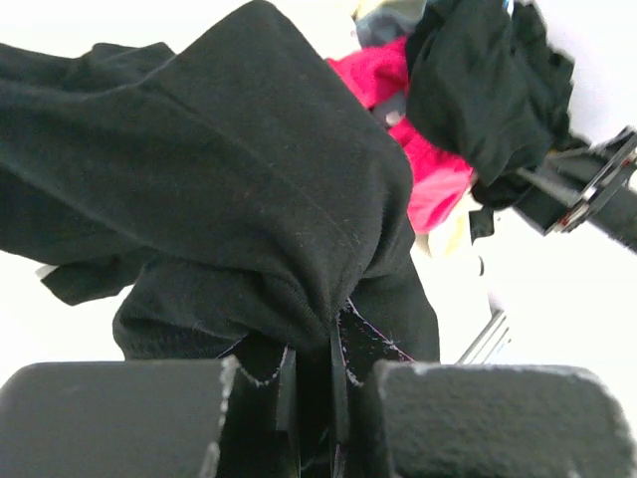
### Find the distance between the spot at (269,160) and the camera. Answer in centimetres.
11.6

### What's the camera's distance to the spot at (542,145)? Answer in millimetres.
475

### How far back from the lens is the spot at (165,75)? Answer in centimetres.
11.5

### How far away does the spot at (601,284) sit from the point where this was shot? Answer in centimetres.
67.1

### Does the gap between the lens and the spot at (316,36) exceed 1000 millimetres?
No

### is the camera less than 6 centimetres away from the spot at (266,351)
No

